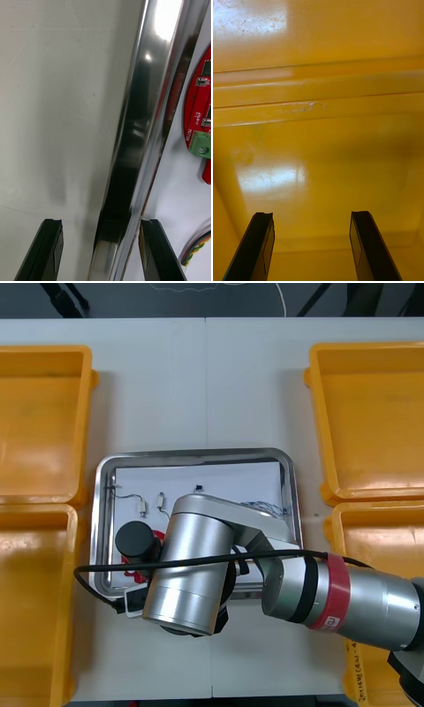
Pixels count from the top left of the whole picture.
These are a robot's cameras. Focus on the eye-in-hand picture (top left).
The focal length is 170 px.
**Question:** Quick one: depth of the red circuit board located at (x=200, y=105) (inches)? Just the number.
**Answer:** 3.1

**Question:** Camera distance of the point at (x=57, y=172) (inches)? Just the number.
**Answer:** 4.2

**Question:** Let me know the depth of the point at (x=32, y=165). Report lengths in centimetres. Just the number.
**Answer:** 10.9

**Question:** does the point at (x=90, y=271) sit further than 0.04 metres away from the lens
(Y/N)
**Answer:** Y

